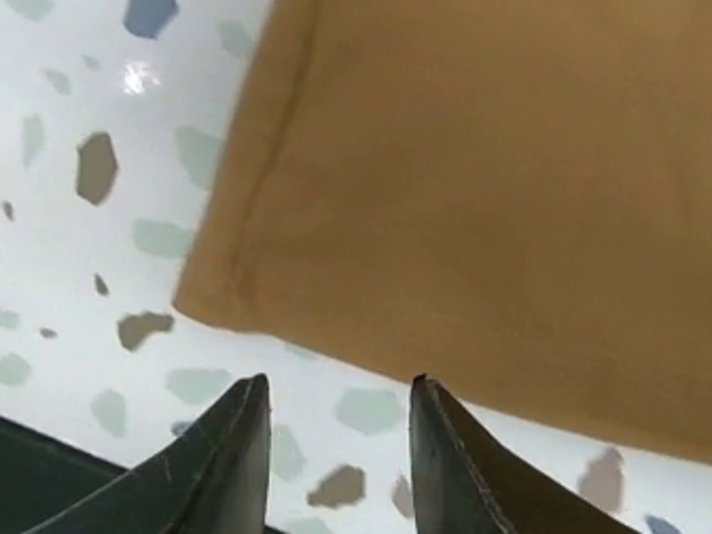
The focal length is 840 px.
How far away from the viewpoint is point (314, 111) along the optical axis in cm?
21.0

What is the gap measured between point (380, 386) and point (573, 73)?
0.095 metres

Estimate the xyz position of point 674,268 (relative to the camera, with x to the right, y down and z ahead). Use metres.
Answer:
(0.076, 0.000, 0.201)

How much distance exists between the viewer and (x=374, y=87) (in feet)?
0.672

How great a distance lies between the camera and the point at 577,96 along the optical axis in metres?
0.195

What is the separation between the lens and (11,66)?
22.6 cm

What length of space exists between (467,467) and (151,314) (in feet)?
0.515

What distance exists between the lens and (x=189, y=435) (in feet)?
0.371

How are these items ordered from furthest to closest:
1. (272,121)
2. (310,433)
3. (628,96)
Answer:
(310,433) > (272,121) > (628,96)

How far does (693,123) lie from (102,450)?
0.191 m

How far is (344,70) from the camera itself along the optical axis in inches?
8.08

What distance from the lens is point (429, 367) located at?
0.731 feet

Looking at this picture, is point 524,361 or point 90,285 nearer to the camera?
point 524,361

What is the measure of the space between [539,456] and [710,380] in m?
0.049

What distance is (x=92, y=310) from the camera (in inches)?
9.55

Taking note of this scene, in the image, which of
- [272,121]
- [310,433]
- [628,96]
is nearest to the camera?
[628,96]

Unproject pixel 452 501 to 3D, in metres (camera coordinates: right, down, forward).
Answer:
(0.011, 0.027, 0.094)

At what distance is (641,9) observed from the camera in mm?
188

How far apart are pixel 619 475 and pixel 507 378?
1.60 inches

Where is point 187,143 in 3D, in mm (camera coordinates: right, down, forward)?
(-45, -33, 221)

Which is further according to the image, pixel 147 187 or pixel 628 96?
pixel 147 187

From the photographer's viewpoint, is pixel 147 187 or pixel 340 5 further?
pixel 147 187

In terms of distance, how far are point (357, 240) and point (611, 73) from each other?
0.240 feet
